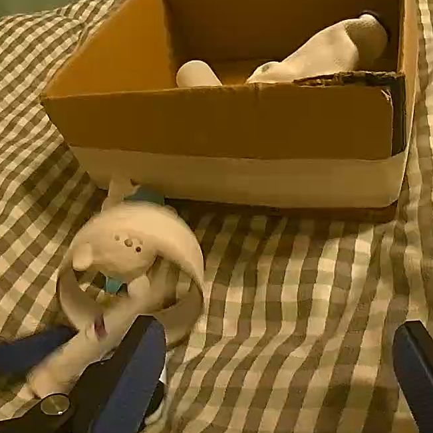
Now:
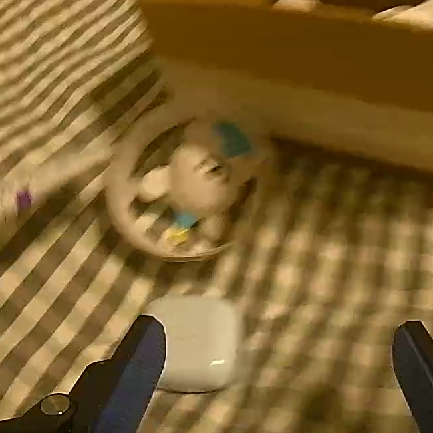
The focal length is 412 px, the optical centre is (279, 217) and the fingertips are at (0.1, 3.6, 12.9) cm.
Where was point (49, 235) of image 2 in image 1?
[2, 311]
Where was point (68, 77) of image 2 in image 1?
[5, 168]
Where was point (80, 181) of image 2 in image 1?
[22, 262]
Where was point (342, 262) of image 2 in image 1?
[242, 303]
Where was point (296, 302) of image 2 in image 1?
[205, 344]
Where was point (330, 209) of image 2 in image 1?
[232, 257]
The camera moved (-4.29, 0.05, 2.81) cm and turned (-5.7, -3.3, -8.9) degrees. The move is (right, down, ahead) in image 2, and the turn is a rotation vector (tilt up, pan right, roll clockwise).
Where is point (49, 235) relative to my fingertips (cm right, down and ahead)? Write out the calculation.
Same point in image 1: (2, 311)
Lens distortion: too large to triangulate
Depth by eye ≈ 18.8 cm
Right of the camera ≈ -11.9 cm
Down from the camera ≈ 0.9 cm
Offset = (right, down, depth) - fingertips = (-11.9, 0.9, 18.8) - (0.1, 3.6, 12.9) = (-12.0, -2.7, 5.9) cm
Is that point where the fingertips would close? no
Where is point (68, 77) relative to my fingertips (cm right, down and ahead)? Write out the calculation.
Same point in image 1: (5, 168)
Lens distortion: too large to triangulate
Depth by eye ≈ 25.3 cm
Right of the camera ≈ -15.1 cm
Down from the camera ≈ -10.0 cm
Offset = (right, down, depth) - fingertips = (-15.1, -10.0, 25.3) - (0.1, 3.6, 12.9) = (-15.2, -13.6, 12.4) cm
Is that point where the fingertips would close? no
